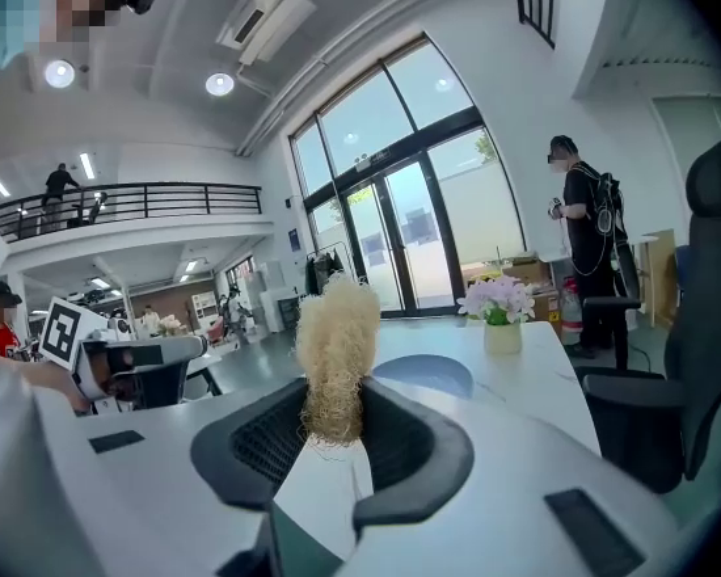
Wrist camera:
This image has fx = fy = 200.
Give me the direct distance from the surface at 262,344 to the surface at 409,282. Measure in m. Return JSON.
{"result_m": 3.16}
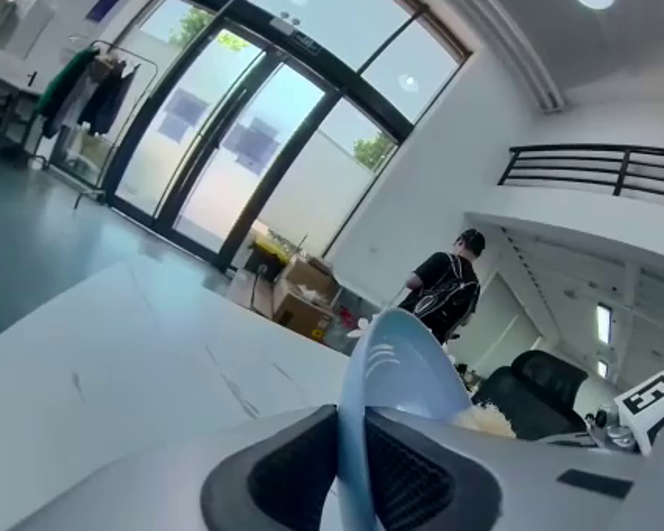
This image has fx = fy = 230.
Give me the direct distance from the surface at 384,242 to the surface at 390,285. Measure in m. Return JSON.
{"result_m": 0.55}
